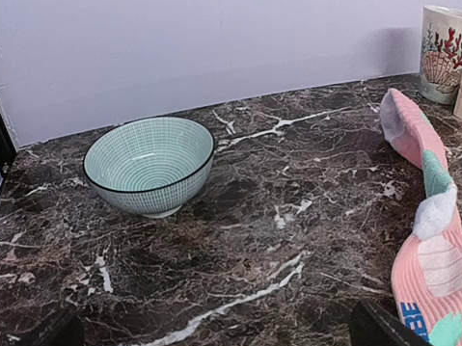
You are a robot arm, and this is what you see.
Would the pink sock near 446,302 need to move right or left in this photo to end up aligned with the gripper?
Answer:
left
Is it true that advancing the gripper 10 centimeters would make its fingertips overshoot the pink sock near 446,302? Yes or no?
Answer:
yes
